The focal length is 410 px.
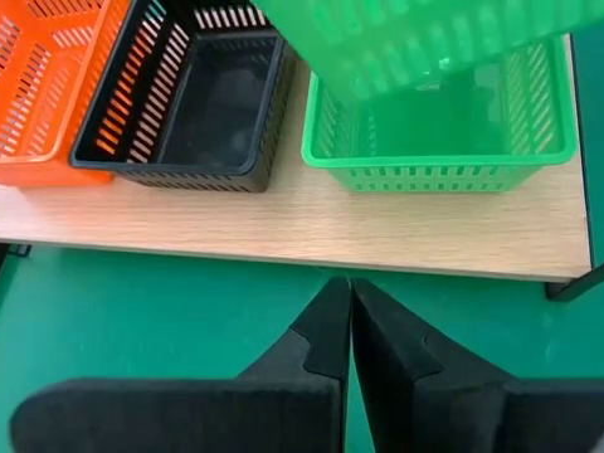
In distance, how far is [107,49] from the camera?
26.3cm

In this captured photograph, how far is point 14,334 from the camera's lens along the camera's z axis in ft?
1.031

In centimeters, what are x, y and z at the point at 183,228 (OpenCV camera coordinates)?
(-7.5, 0.1, 25.8)

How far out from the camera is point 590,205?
24.0 cm

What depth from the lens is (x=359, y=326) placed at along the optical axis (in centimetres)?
8.8

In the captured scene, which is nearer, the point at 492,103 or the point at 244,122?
the point at 492,103

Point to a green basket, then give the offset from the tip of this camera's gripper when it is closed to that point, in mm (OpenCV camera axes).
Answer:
(441, 139), offset (65, -69, 118)

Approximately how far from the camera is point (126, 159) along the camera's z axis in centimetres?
25.6

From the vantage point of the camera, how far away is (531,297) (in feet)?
0.758

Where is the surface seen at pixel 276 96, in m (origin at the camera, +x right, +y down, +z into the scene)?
(-0.015, -0.075, 0.235)

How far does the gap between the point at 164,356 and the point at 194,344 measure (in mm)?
23

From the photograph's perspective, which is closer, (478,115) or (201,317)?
(478,115)

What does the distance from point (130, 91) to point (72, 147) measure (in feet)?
0.181

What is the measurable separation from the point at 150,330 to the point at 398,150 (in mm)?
205

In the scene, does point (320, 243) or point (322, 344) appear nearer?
point (322, 344)

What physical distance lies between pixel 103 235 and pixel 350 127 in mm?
175

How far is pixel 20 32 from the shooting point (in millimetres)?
317

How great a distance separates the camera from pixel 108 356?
0.938 ft
